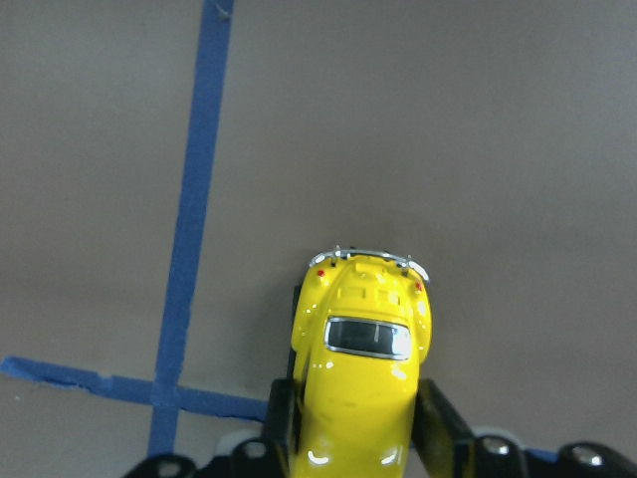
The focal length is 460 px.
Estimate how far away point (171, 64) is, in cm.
15.9
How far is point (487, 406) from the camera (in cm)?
17.9
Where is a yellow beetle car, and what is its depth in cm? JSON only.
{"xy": [361, 333], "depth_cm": 14.2}
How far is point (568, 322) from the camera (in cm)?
17.4
